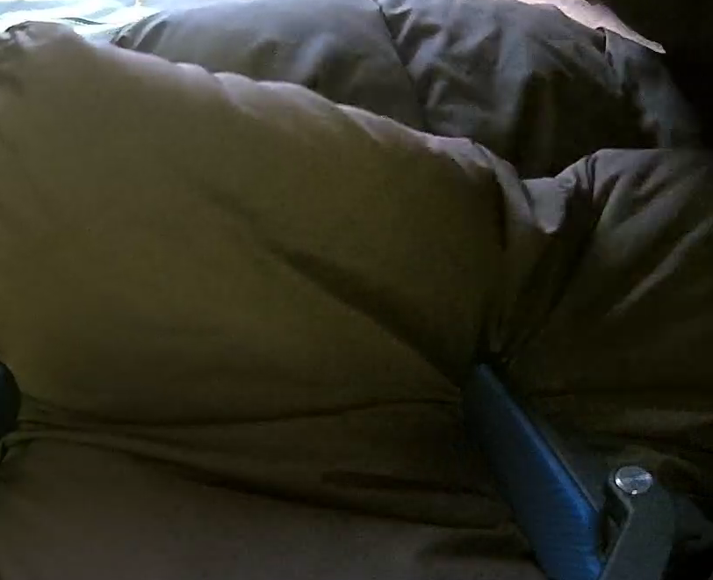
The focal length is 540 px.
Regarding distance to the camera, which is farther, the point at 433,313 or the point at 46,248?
the point at 433,313

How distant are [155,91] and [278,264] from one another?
35 millimetres

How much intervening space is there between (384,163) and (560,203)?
41 millimetres

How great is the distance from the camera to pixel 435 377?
106 millimetres

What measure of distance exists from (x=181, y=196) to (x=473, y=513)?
7.8cm

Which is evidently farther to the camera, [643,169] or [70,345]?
[643,169]

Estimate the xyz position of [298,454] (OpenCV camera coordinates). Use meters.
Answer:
(-0.010, 0.030, 0.095)

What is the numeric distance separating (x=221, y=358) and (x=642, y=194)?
9.4cm

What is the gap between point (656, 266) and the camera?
0.103m

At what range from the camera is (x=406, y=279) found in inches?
3.78

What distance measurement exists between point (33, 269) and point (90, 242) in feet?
0.038

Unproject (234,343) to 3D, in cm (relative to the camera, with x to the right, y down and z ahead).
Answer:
(-2.0, 0.9, 8.8)

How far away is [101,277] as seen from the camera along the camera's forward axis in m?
0.080

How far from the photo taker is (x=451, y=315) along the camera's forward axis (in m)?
0.101

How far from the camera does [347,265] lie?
0.301 ft

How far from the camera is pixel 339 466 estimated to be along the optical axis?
0.096m

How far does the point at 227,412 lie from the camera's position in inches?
3.65

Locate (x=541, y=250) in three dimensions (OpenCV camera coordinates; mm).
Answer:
(37, -7, 103)

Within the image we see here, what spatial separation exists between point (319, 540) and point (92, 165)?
73 mm

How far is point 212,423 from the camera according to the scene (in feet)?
0.306
